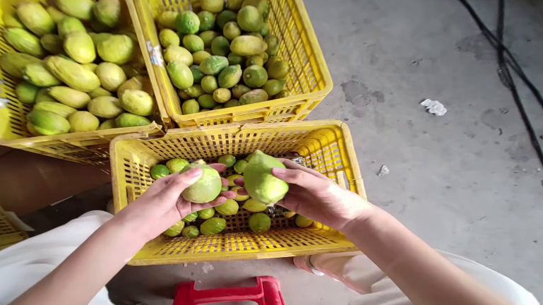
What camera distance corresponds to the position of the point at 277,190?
242 mm

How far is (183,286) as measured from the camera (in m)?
0.529

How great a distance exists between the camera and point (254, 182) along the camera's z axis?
23.9cm

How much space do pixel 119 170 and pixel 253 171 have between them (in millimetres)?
334

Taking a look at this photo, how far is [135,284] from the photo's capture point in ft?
1.732

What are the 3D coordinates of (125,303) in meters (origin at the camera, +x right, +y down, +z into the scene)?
(-0.430, 0.600, 0.491)

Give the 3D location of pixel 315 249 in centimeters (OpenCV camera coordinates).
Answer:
(8.6, 24.5, 41.2)

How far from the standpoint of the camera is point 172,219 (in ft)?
0.745

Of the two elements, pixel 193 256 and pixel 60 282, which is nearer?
pixel 60 282

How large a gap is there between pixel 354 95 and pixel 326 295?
825 mm

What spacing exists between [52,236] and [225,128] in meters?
0.396

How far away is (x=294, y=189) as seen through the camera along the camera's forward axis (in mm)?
278

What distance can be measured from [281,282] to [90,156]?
75.3 cm

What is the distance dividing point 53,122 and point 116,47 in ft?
0.838

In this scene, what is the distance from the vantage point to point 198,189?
215mm

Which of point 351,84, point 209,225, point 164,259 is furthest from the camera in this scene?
point 351,84

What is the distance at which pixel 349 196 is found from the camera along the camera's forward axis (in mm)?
231

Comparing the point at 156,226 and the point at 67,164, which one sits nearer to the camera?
the point at 156,226

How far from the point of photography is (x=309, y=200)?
26.7 centimetres

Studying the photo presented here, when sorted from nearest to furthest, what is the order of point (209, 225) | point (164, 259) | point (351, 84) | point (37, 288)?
point (37, 288), point (164, 259), point (209, 225), point (351, 84)

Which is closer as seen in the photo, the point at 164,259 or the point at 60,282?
the point at 60,282

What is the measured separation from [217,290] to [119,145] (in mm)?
549

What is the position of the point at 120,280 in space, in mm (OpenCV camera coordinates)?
(-463, 523, 523)
